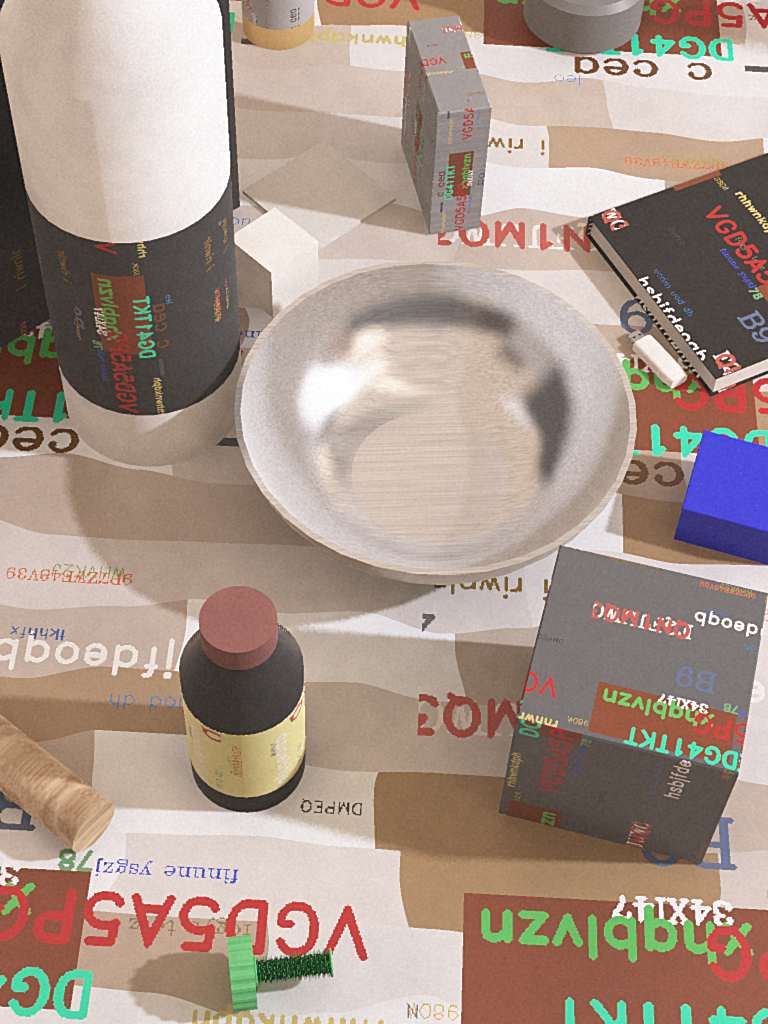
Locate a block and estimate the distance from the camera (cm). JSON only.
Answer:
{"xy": [275, 261], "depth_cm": 89.2}

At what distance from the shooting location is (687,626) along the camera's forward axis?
715 mm

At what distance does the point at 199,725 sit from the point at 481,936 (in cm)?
14.6

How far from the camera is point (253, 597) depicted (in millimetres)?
678

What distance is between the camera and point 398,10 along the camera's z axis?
3.478ft

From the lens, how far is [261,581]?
0.821m

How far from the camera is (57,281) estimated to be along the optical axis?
770 mm

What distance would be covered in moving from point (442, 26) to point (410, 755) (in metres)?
0.390

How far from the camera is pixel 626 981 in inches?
28.15

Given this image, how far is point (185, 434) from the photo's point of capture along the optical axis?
0.844m

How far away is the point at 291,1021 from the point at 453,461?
0.286 m

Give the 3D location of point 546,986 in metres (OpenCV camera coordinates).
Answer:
(0.066, 0.192, 0.713)

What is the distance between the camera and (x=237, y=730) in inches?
27.29

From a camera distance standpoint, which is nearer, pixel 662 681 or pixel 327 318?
pixel 662 681

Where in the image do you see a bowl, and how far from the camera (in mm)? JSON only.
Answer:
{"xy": [435, 420], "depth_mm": 874}

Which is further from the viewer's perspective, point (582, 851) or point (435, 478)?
point (435, 478)

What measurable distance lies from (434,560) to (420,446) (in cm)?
7.0

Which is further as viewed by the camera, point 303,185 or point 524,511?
point 303,185

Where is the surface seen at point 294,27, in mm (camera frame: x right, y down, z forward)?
(-52, -282, 1026)
